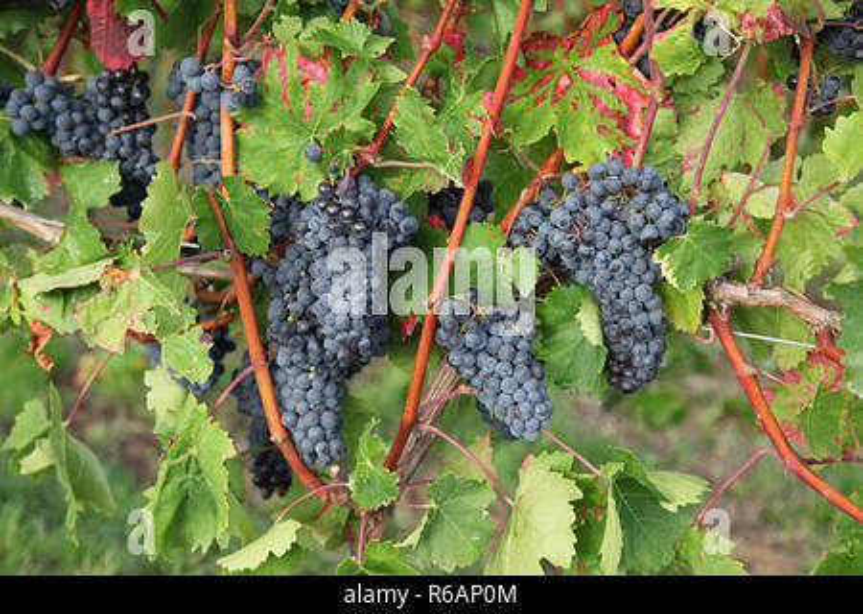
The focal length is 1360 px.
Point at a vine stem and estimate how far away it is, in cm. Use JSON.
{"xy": [261, 354], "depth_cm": 93.9}
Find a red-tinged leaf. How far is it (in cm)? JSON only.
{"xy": [578, 93], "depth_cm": 92.8}
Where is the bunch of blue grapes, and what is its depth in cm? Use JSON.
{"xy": [328, 304], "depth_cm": 88.7}
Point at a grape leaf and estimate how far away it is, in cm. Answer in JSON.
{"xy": [192, 484], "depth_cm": 91.9}
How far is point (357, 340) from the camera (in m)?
0.900
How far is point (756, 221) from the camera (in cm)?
97.3
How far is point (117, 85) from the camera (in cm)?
97.4
